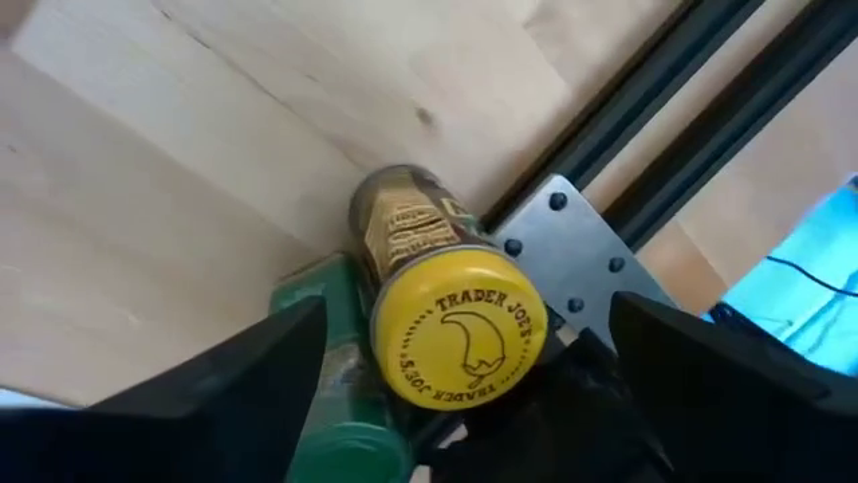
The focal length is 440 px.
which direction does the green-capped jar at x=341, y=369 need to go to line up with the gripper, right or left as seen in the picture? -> right
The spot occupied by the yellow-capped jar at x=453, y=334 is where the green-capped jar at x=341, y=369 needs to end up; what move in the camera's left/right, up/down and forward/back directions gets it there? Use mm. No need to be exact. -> right by 36 mm, then up by 16 mm, then back by 22 mm
